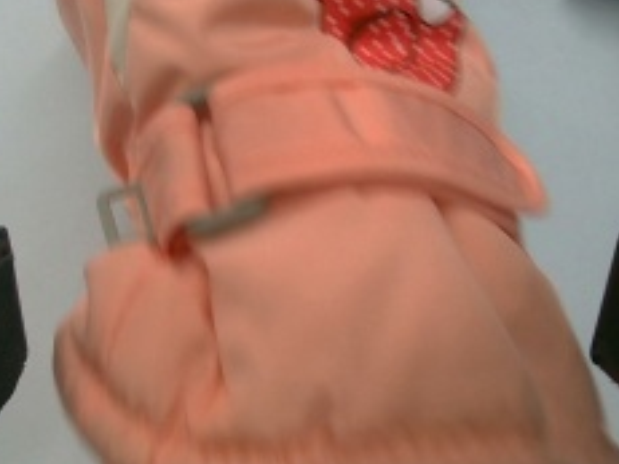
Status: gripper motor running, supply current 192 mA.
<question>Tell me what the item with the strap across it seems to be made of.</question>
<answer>Smooth, padded fabric</answer>
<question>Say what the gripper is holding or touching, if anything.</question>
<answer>The gripper doesn't appear to be holding anything; its jaws are open on either side of the view.</answer>
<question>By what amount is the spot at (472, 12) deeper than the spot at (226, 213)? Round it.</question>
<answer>Approximately 14 cm.</answer>
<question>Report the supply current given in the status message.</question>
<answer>192 mA</answer>
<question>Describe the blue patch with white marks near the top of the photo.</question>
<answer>That patch is red, not blue.</answer>
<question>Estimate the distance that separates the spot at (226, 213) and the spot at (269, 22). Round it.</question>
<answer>Approximately 4 cm.</answer>
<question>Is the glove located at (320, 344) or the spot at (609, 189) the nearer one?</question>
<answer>The glove located at (320, 344).</answer>
